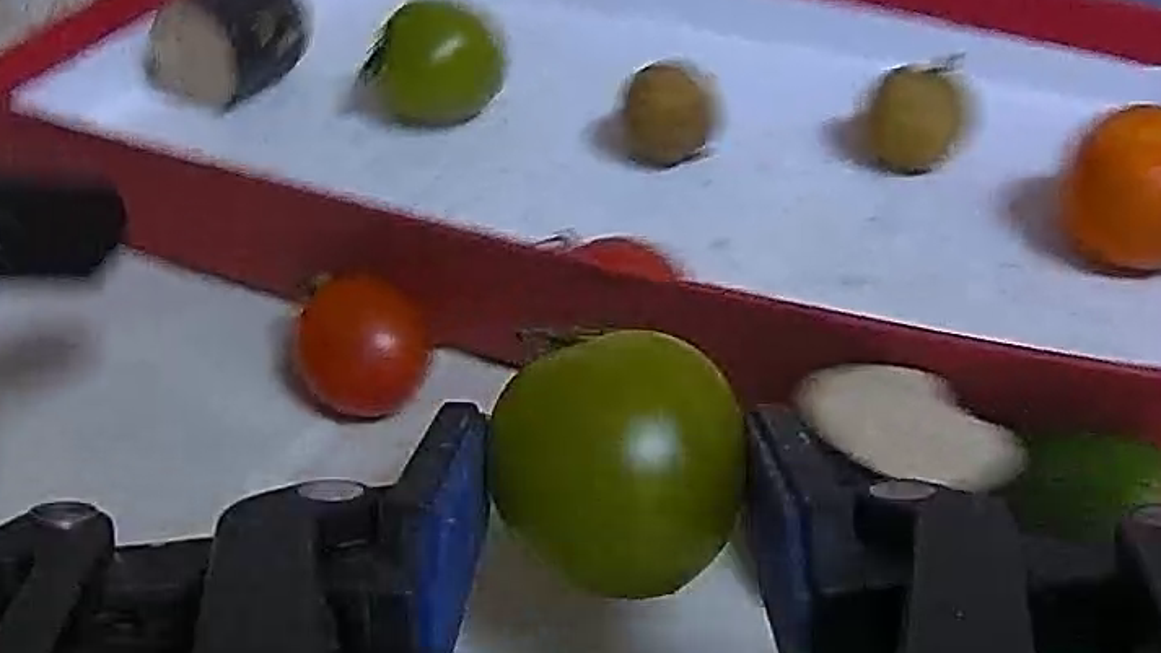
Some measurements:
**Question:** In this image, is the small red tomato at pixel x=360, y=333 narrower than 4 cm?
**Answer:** Yes

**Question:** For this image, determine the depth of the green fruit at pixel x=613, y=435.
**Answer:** 12.5 cm

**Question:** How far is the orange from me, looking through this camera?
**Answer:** 27.0 cm

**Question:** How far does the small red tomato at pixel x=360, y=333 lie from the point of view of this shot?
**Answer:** 22.3 cm

